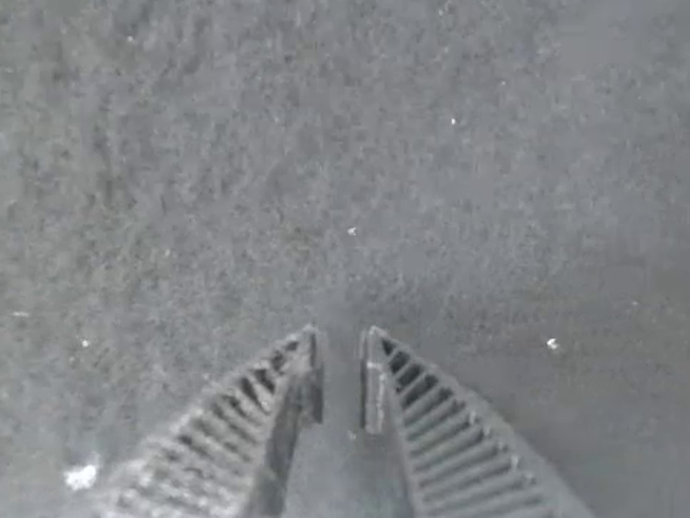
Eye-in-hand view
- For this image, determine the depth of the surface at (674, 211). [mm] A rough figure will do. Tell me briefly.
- From where the picture was taken, the surface at (674, 211) is about 133 mm away.
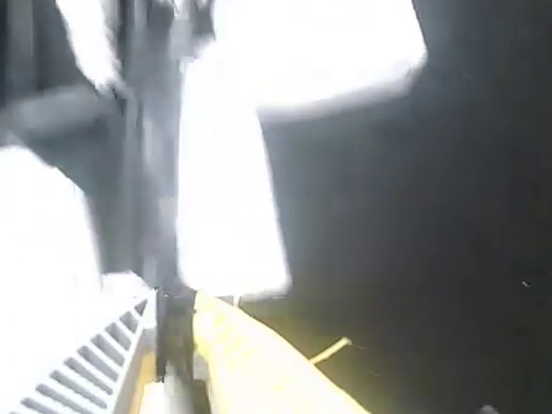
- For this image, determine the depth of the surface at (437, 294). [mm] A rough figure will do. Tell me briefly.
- From where the picture was taken, the surface at (437, 294) is about 159 mm away.
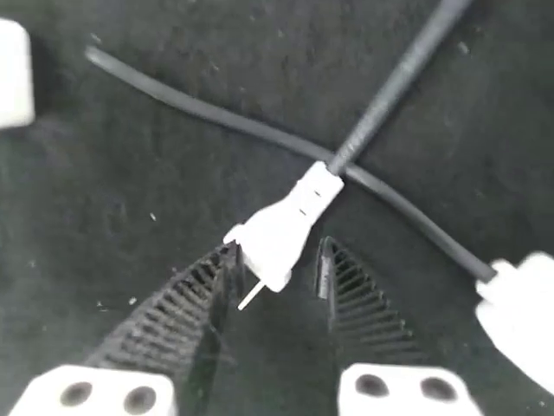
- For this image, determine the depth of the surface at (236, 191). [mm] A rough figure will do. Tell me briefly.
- From where the picture was taken, the surface at (236, 191) is about 125 mm away.
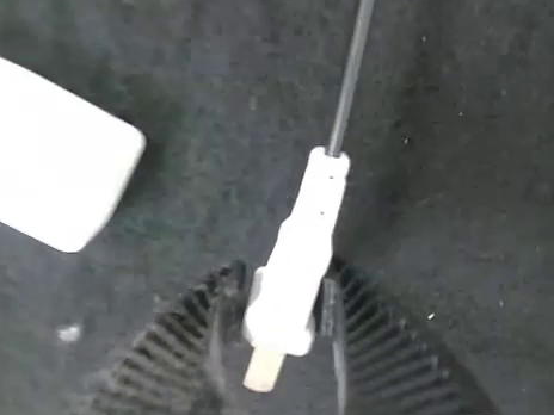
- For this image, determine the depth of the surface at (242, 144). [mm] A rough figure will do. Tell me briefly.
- From where the picture was taken, the surface at (242, 144) is about 136 mm away.
